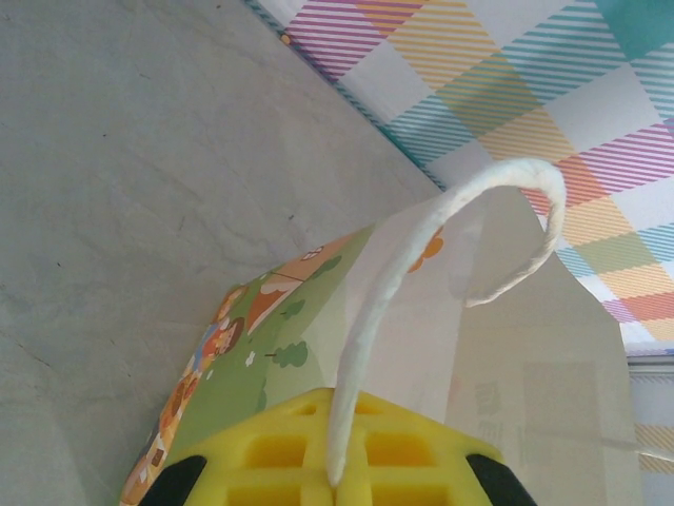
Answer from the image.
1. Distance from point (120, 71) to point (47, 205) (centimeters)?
~13.4 cm
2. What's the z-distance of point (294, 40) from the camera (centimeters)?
Close to 49.7 cm.
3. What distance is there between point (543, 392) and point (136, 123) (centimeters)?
Somewhere around 35.8 cm.
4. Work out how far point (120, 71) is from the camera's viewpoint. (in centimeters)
Around 34.9 cm.
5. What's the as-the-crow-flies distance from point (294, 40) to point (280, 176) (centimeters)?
Close to 19.0 cm.
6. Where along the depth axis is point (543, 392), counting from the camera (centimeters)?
21.7 cm, roughly.
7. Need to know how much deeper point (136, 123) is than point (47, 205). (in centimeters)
About 5.3 cm.
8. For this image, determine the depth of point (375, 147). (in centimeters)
I'd estimate 53.3 cm.
